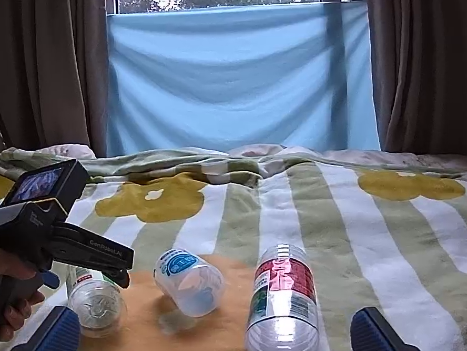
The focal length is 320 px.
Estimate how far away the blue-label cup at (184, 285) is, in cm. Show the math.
True size ~ 5.7 cm
Opposite edges: (170, 297), (210, 264)
Apparent size = sqrt((210 - 170)**2 + (297 - 264)**2) = 52 px
Depth = focal length * true size / apparent size = 320 * 5.7 / 52 = 35.1 cm
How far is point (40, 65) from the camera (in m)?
0.98
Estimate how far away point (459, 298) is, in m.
0.29
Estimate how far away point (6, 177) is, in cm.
81.6
